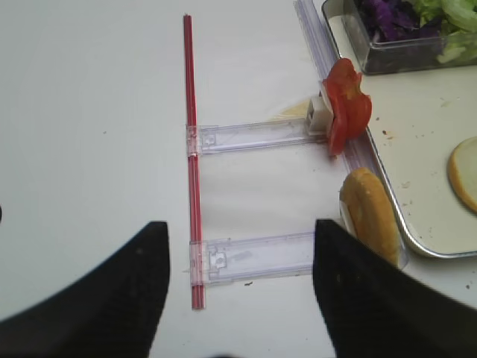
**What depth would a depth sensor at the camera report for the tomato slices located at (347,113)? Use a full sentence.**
The tomato slices located at (347,113) are at a depth of 31.0 cm.

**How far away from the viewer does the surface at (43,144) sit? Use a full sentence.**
In this image, the depth of the surface at (43,144) is roughly 36.5 cm.

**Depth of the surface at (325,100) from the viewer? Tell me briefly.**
The depth of the surface at (325,100) is 32.3 cm.

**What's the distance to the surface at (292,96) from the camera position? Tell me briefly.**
The scene depth at the surface at (292,96) is 39.1 cm.

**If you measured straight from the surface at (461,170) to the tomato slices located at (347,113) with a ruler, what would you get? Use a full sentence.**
Taking depth into account, the surface at (461,170) and the tomato slices located at (347,113) are 11.6 cm apart.

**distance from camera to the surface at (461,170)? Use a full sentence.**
Along the camera's viewing axis, the surface at (461,170) is 32.5 cm out.

